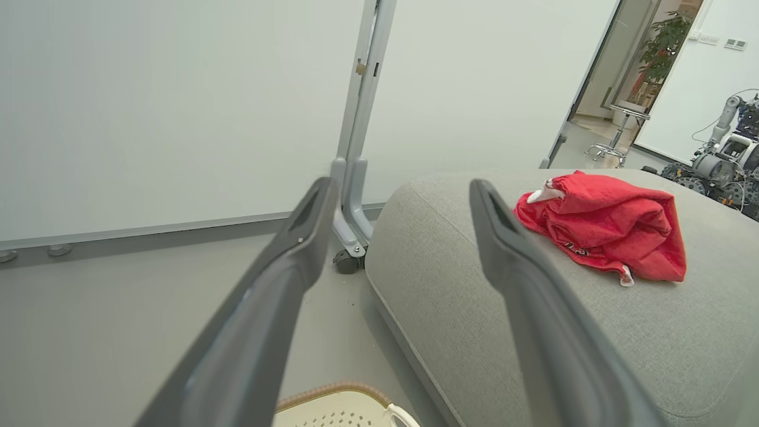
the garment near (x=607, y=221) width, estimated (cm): 12.8
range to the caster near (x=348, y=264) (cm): 84.6
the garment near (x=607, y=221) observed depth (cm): 45.0
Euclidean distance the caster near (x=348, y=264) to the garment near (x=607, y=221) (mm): 591
